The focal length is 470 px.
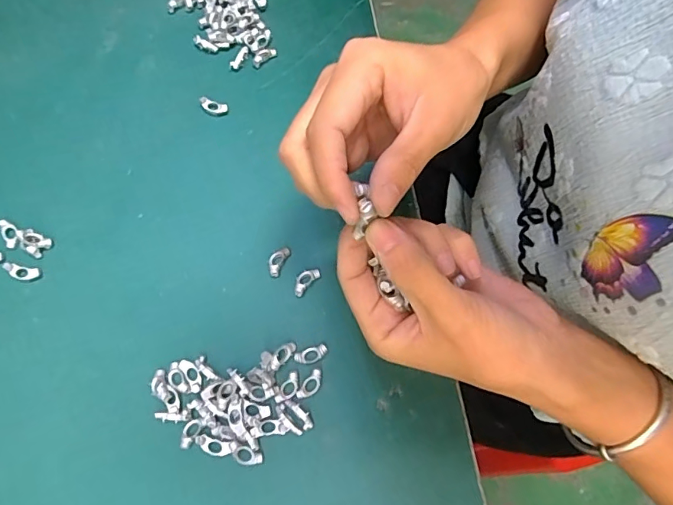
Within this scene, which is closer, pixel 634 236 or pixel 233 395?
pixel 634 236

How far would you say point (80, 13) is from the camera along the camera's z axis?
0.392 metres

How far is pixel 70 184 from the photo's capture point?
338mm

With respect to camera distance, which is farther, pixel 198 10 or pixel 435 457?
pixel 198 10

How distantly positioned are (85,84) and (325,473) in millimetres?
329

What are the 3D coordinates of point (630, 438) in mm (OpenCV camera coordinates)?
(143, 91, 228)

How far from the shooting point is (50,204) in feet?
1.092

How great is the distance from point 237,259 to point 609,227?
0.215 m

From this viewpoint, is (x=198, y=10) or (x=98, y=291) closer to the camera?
(x=98, y=291)

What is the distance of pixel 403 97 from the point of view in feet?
0.677

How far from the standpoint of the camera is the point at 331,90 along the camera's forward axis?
195 mm

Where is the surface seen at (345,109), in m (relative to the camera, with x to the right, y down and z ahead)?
(0.004, -0.058, 0.193)

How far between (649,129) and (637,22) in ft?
0.150

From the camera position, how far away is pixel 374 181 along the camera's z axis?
194 millimetres

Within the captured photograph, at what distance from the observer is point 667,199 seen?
0.638 ft

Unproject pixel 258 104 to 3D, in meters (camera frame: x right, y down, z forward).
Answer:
(-0.058, -0.110, 0.355)

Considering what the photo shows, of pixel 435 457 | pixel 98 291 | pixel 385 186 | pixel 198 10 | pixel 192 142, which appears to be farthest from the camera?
pixel 198 10

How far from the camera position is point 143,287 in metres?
0.311

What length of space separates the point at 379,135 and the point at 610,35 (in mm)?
113

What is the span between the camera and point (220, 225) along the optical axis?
323 mm

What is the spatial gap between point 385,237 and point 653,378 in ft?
0.526

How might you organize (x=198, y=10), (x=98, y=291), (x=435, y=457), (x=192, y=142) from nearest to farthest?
(x=435, y=457) < (x=98, y=291) < (x=192, y=142) < (x=198, y=10)

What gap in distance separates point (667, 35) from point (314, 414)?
25.4 centimetres
